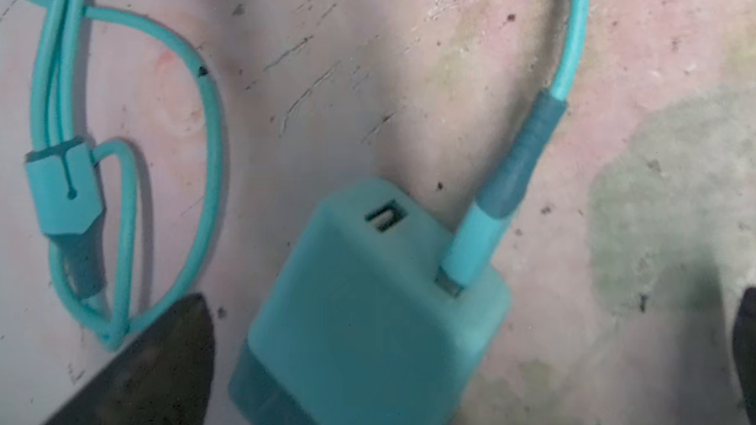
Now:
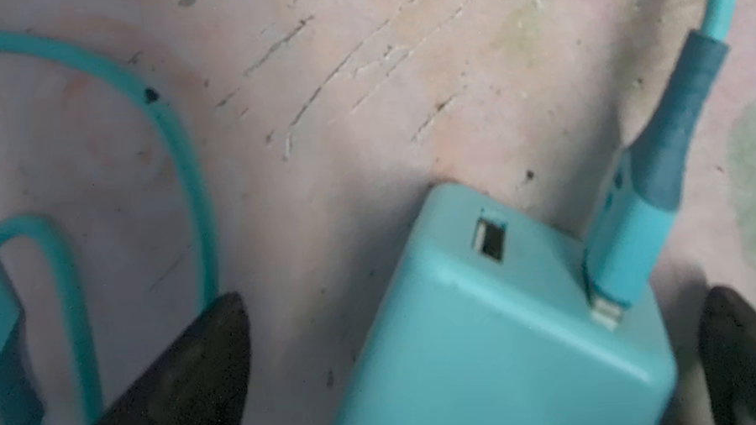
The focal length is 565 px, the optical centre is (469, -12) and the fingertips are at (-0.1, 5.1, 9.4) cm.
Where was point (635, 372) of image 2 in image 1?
[454, 337]
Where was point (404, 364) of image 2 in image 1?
[301, 288]
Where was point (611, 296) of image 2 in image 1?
[449, 276]
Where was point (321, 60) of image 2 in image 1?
[313, 68]
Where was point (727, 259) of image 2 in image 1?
[579, 292]
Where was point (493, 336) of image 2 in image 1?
[363, 284]
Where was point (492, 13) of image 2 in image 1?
[429, 55]
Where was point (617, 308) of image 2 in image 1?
[454, 288]
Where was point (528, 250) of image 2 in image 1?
[411, 234]
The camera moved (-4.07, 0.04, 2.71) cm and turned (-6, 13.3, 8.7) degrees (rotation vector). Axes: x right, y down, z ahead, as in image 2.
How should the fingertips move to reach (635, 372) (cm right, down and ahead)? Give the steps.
In image 1: (454, 337)
Lens distortion: small
With the camera's turn undone = (454, 337) rotated by (6, -13.3, -8.7) degrees = (372, 275)
Parallax in x = 372 - 635 = -263 px
Pixels from centre = 372 - 469 = -97 px
Depth = (focal length · move right - pixels from centre · move ahead) / parallax = (565 · (-4.07) - (-97) · 2.71) / (-263) = (-2299.55 - (-262.87)) / (-263) = -2036.68 / (-263) = 7.7 cm
Right of the camera ≈ 2.3 cm
Down from the camera ≈ 4.9 cm
Offset = (right, down, depth) - fingertips = (2.3, 4.9, 7.7) - (-0.1, 5.1, 9.4) = (2.4, -0.2, -1.7) cm
Between the fingers? maybe
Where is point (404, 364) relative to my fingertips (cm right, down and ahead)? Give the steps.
In image 1: (301, 288)
Lens distortion: small
With the camera's turn undone = (301, 288) rotated by (6, -13.3, -8.7) degrees = (206, 271)
Parallax in x = 206 - 404 = -198 px
Pixels from centre = 206 - 469 = -263 px
Depth = (focal length · move right - pixels from centre · move ahead) / parallax = (565 · (-4.07) - (-263) · 2.71) / (-198) = (-2299.55 - (-712.73)) / (-198) = -1586.82 / (-198) = 8.0 cm
Right of the camera ≈ -0.9 cm
Down from the camera ≈ 5.0 cm
Offset = (right, down, depth) - fingertips = (-0.9, 5.0, 8.0) - (-0.1, 5.1, 9.4) = (-0.8, -0.1, -1.4) cm
Between the fingers? yes
